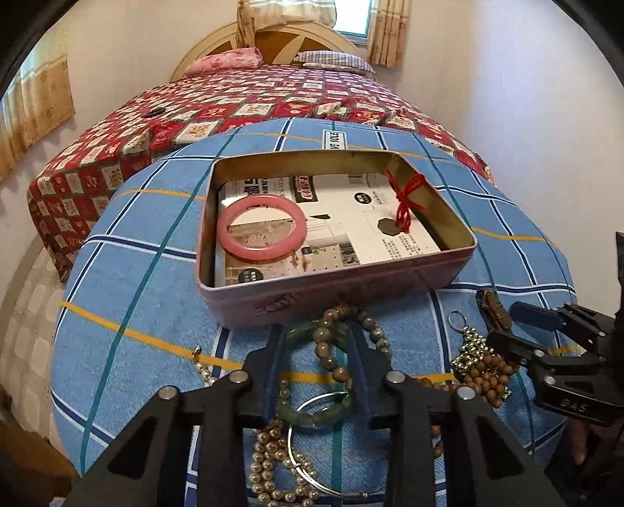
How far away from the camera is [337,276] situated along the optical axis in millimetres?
131

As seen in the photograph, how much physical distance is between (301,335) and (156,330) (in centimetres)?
10.1

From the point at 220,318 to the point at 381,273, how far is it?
10.2 centimetres

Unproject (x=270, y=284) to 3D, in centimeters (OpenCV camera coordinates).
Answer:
(-2.3, 0.8, 12.2)

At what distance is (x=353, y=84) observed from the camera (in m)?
0.91

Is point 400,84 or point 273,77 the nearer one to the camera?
point 273,77

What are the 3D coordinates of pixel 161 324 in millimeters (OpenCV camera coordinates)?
(-107, 39, 139)

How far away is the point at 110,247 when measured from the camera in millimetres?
167

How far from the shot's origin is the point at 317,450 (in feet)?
0.35

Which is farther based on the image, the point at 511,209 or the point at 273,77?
the point at 273,77

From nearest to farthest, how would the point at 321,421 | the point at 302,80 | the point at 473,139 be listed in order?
the point at 321,421 → the point at 302,80 → the point at 473,139

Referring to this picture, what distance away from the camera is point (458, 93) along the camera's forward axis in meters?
1.34

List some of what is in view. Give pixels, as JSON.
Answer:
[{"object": "green bead bracelet", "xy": [314, 418]}]

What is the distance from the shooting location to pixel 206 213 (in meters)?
0.15

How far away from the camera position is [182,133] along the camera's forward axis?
1.268 ft

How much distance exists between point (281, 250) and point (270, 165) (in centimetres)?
9.7

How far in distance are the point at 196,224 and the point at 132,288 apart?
3.38 inches

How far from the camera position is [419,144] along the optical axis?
349mm
